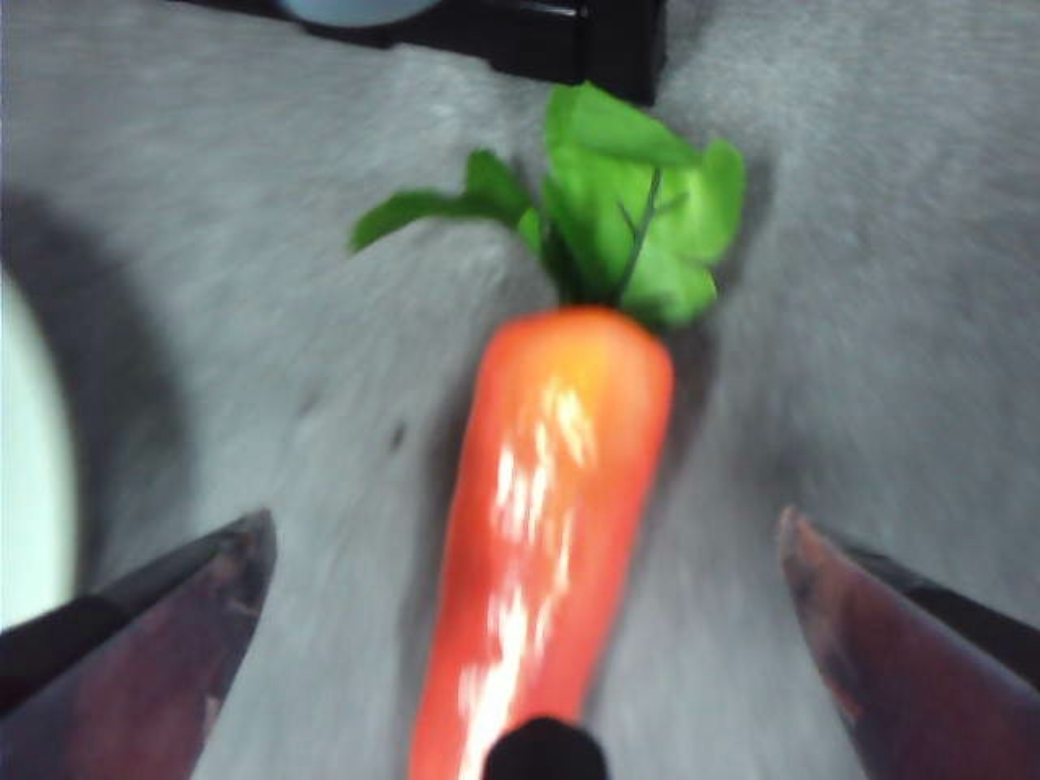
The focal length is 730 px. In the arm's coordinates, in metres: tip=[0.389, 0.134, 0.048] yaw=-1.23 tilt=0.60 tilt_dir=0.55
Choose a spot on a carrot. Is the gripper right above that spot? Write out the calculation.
Carrot: pixel (545, 520)
Where the gripper would land: (532, 529)
Gap right in the picture ≈ 0.003 m
Gap up in the picture ≈ 0.001 m
Picture right, in the arm's axes = (cos(yaw), sin(yaw)) = (cos(-1.23), sin(-1.23)) = (0.334, -0.942)
Picture up, in the arm's axes = (-sin(yaw), cos(yaw)) = (0.942, 0.334)
Move = gap right · picture right + gap up · picture up = 0.003 · (0.334, -0.942) + 0.001 · (0.942, 0.334) = (0.002, -0.002) m
New position = tip + move = (0.389, 0.134) + (0.002, -0.002) = (0.391, 0.132) m
Distance to move = √(0.002² + (-0.002)²) = 0.003 m
Lined up (within 0.02 m)? 0.003 < 0.02, so yes
